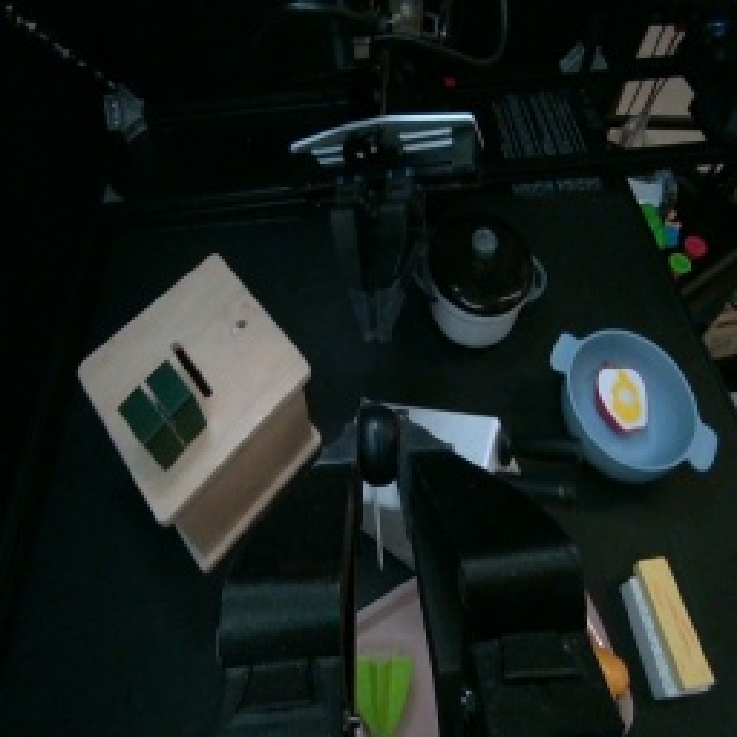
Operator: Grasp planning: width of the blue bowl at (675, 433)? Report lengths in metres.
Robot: 0.122 m
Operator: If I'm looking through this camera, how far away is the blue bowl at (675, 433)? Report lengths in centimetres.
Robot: 43.7 cm
